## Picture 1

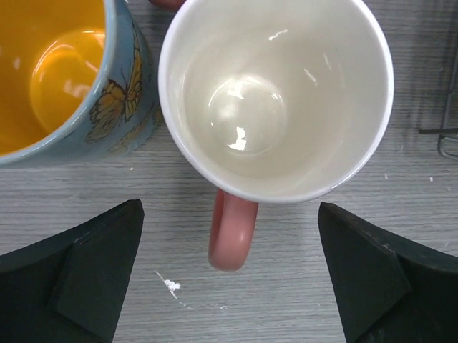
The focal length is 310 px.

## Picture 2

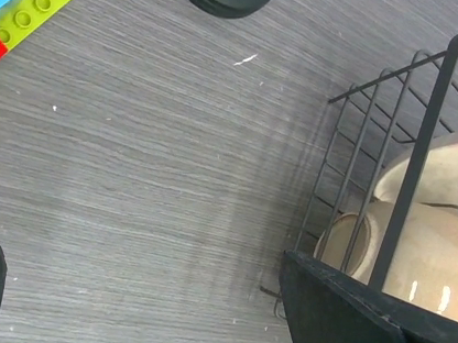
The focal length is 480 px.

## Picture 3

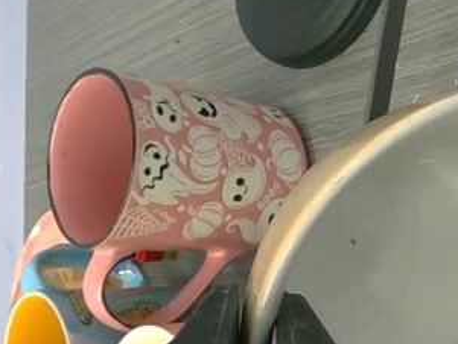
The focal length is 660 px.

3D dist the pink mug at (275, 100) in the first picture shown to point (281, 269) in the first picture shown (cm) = 11.5
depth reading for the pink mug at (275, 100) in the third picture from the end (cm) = 20.3
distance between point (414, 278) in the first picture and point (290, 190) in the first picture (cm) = 4.9
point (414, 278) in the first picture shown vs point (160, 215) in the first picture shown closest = point (414, 278) in the first picture shown
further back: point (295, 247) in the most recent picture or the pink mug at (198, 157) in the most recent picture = pink mug at (198, 157) in the most recent picture
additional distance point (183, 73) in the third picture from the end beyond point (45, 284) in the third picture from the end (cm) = 4.0
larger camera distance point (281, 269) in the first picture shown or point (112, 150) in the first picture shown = point (281, 269) in the first picture shown
